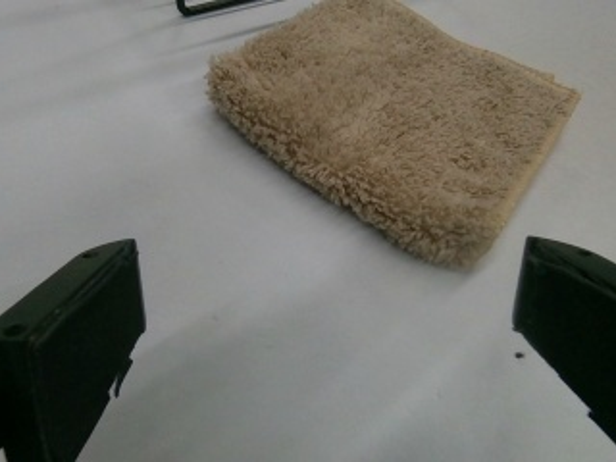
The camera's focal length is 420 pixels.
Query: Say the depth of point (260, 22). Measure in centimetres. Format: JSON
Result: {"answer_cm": 22.4}
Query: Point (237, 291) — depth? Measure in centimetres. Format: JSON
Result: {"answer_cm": 13.5}
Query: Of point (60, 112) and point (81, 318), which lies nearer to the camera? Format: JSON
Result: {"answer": "point (81, 318)"}
